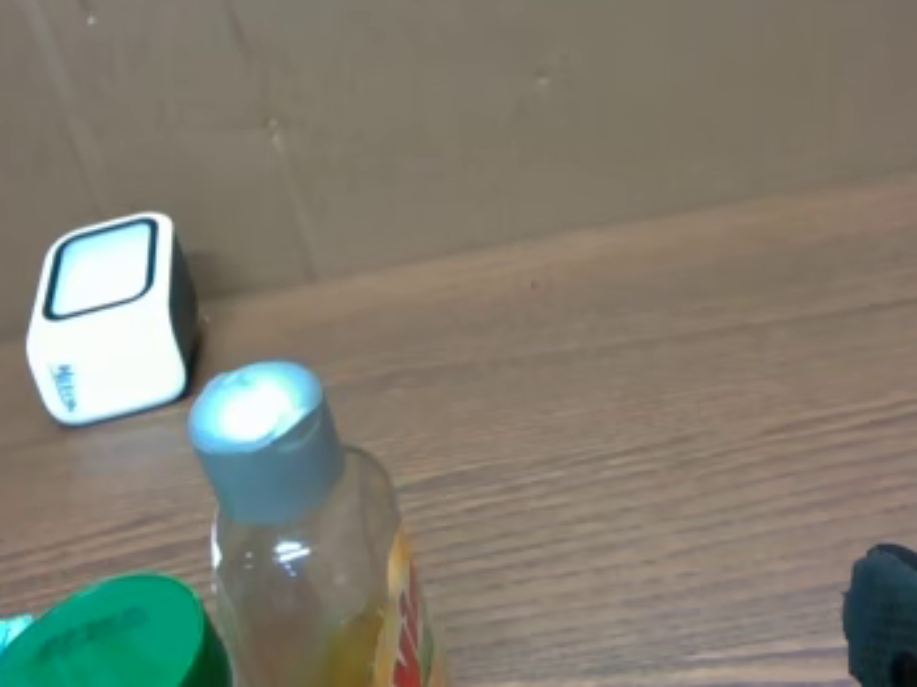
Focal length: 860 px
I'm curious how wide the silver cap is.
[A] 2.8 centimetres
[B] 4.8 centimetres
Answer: A
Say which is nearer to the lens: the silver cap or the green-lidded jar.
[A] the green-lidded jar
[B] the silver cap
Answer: B
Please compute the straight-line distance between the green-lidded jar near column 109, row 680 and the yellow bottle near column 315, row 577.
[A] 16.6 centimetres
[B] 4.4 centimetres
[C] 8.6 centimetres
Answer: C
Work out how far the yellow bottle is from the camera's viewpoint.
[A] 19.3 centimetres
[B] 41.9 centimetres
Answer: A
